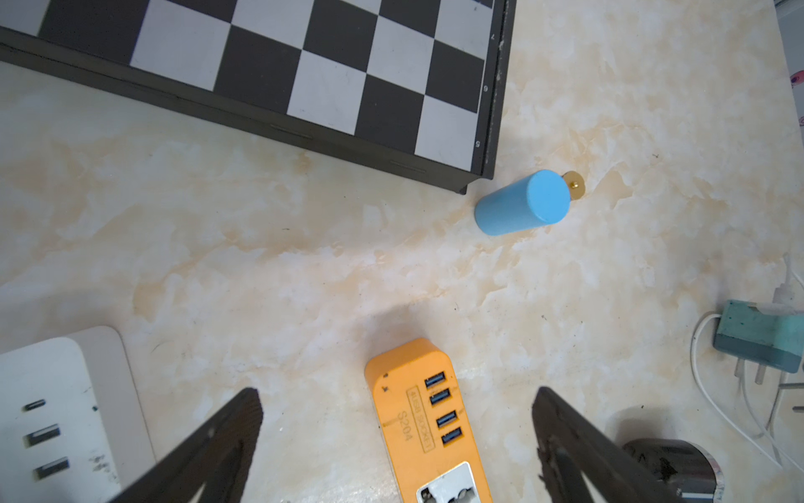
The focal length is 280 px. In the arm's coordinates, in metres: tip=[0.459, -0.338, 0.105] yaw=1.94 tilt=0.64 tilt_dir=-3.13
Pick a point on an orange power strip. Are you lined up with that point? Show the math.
Orange power strip: pixel (411, 379)
Where the gripper would land if lowered straight down: (362, 346)
Error right in the image: about 0.024 m
Error up in the image: about -0.012 m
Image right, in the arm's axes = (cos(yaw), sin(yaw)) = (cos(1.94), sin(1.94)) = (-0.361, 0.933)
Image up, in the arm's axes = (-sin(yaw), cos(yaw)) = (-0.933, -0.361)
Move = error right * image right + error up * image up = 0.024 * (-0.361, 0.933) + (-0.012) * (-0.933, -0.361) = (0.003, 0.027) m
New position = tip + move = (0.459, -0.338) + (0.003, 0.027) = (0.462, -0.311) m
Length of the move = sqrt(0.003^2 + 0.027^2) = 0.027 m
Lined up (within 0.02 m)? 0.027 >= 0.02, so no
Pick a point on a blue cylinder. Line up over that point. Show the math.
Blue cylinder: pixel (532, 203)
Where the gripper would land if lowered straight down: (362, 346)
Error right in the image: about 0.084 m
Error up in the image: about 0.079 m
Image right, in the arm's axes = (cos(yaw), sin(yaw)) = (cos(1.94), sin(1.94)) = (-0.361, 0.933)
Image up, in the arm's axes = (-sin(yaw), cos(yaw)) = (-0.933, -0.361)
Move = error right * image right + error up * image up = 0.084 * (-0.361, 0.933) + 0.079 * (-0.933, -0.361) = (-0.104, 0.050) m
New position = tip + move = (0.459, -0.338) + (-0.104, 0.050) = (0.355, -0.288) m
Length of the move = sqrt((-0.104)^2 + 0.050^2) = 0.115 m
Lined up to begin with (within 0.02 m)? 0.115 >= 0.02, so no
